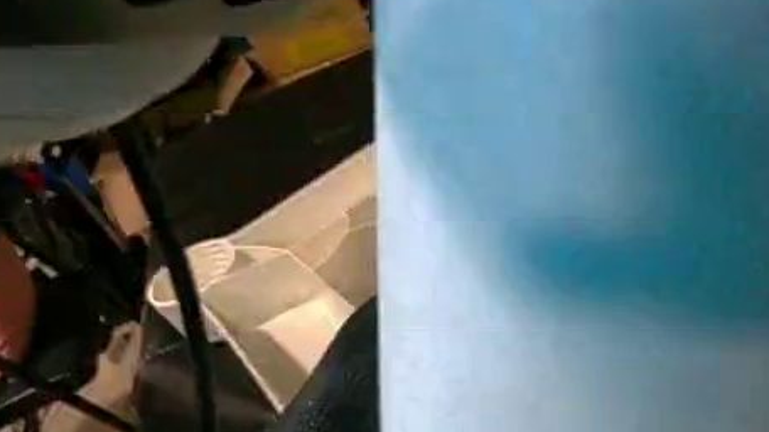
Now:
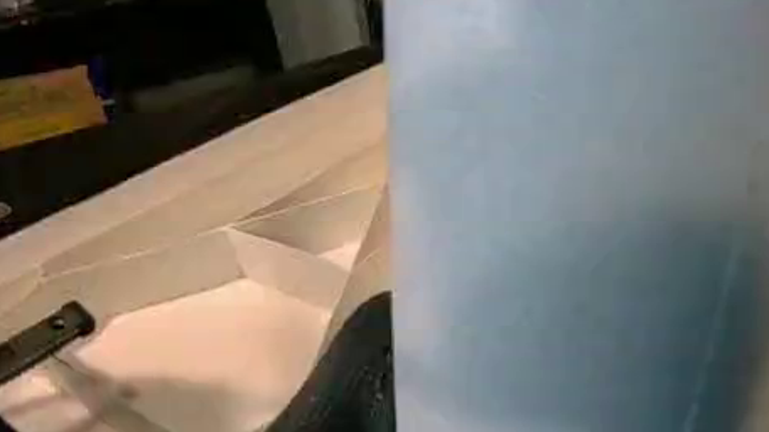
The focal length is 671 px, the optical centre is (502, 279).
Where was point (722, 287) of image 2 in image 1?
moved
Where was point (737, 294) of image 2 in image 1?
moved
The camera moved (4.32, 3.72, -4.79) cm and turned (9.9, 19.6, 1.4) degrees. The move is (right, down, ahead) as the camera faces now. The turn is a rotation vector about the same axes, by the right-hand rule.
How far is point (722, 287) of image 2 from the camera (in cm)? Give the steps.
Same point in image 1: it moved, so can't triangulate
Estimated depth ≈ 5.2 cm
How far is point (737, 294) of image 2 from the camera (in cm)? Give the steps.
Same point in image 1: it moved, so can't triangulate
Estimated depth ≈ 5.2 cm
